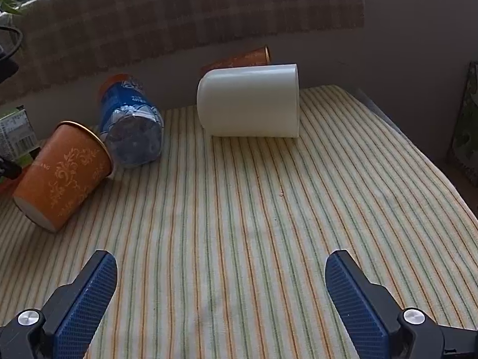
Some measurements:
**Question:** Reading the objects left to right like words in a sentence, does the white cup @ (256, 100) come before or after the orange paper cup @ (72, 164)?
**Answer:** after

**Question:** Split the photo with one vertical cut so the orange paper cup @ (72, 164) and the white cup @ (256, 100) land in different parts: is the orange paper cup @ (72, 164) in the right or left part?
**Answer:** left

